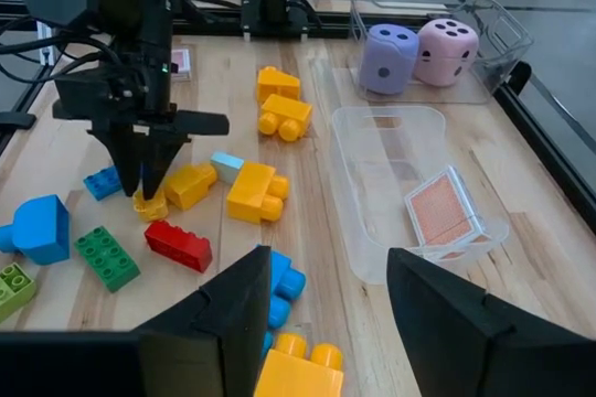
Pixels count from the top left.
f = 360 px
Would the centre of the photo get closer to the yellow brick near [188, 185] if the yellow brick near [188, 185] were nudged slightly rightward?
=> yes
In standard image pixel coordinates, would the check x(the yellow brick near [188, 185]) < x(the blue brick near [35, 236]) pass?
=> no
